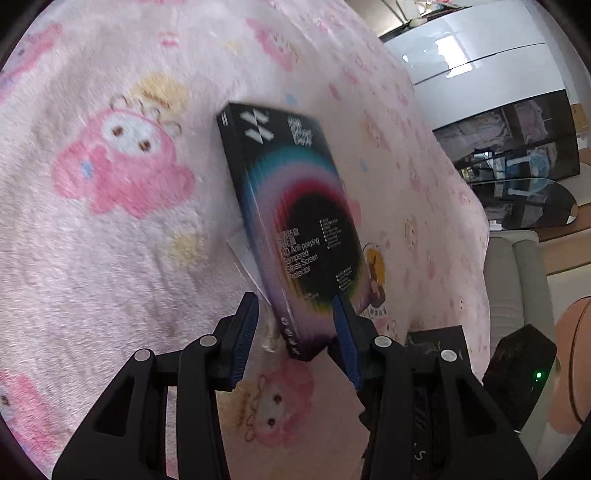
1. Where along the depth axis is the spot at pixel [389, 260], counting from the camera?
approximately 0.281 m
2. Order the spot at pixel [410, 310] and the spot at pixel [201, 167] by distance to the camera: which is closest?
the spot at pixel [201, 167]
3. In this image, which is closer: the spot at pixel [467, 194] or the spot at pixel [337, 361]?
the spot at pixel [337, 361]
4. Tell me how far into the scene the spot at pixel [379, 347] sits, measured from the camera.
approximately 0.071 m
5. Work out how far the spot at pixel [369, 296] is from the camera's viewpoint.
approximately 0.195 m
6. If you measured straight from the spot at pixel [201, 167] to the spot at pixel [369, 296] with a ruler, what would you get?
approximately 0.171 m
